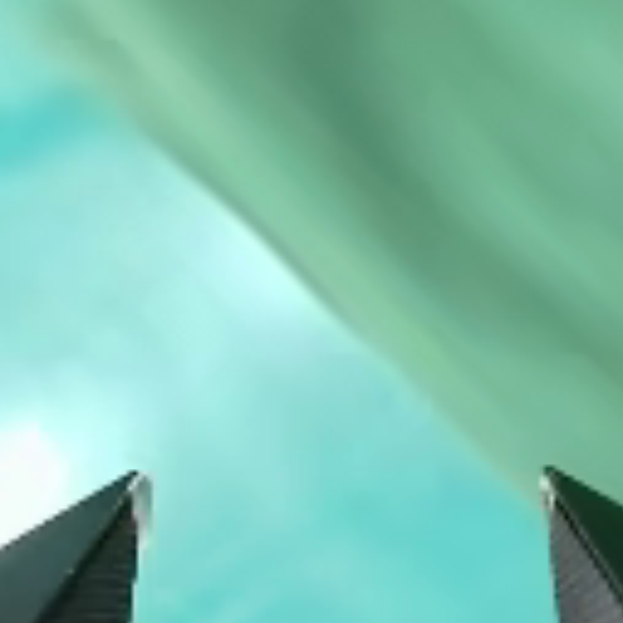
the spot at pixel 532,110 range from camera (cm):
27.5
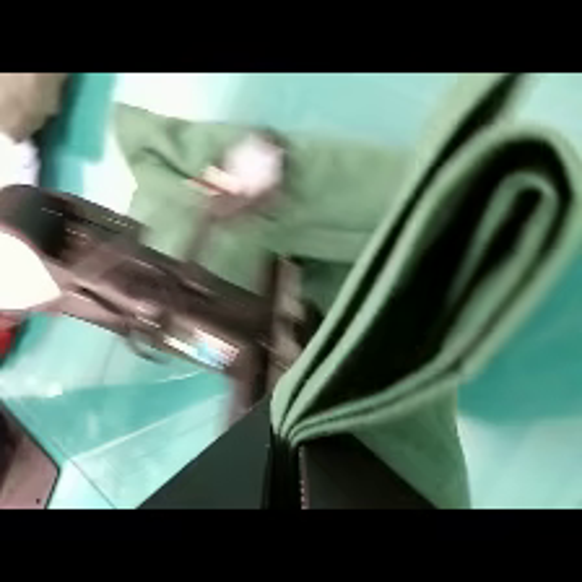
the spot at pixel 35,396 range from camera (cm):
67.4
